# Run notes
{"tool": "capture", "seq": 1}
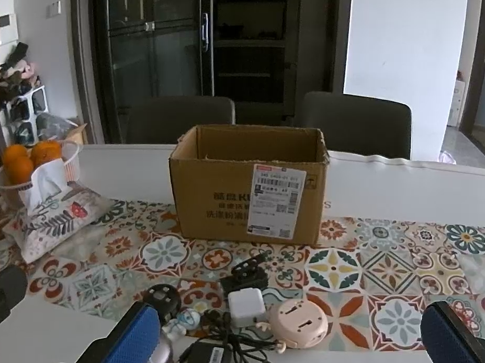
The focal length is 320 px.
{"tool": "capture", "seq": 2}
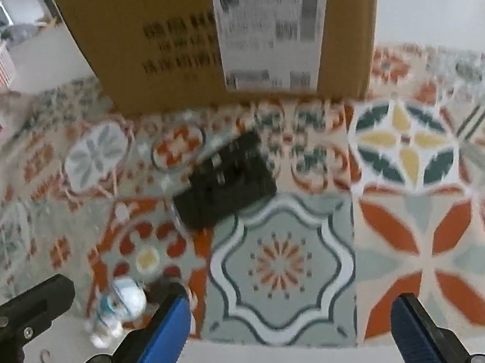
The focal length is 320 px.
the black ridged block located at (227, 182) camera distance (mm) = 195
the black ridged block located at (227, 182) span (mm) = 67
